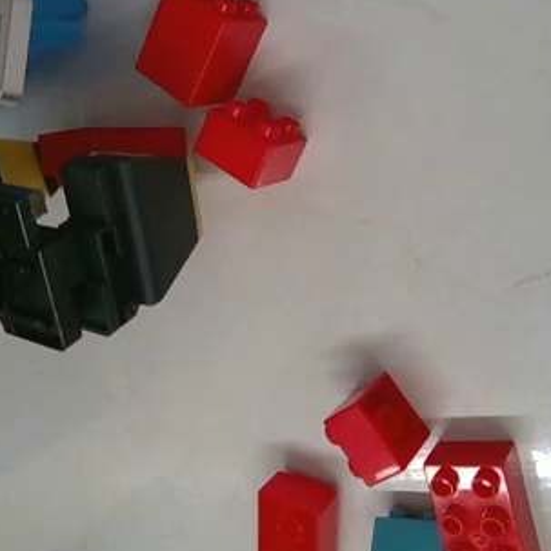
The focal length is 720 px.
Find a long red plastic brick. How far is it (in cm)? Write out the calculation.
Pixel: (297, 506)
Edge pixels: (259, 549), (335, 549)
Span in the image = 335 - 259 = 76 px
Real span ≈ 3.6 cm
Distance from the camera = focal length · real span / span in the image = 720 · 3.6 / 76 = 34.1 cm
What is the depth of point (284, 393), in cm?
33.2
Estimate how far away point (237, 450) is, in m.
0.357
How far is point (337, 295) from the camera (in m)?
0.304
